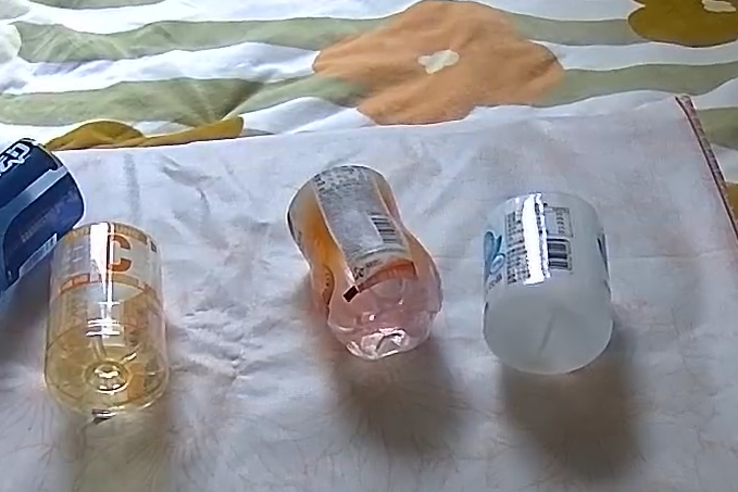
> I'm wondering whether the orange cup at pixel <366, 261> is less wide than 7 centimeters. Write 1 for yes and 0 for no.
1
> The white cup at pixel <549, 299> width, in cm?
5.7
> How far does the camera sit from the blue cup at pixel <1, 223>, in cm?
38.9
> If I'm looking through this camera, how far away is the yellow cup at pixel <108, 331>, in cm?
33.8
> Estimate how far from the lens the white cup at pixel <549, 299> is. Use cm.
35.6
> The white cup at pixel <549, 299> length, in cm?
8.9
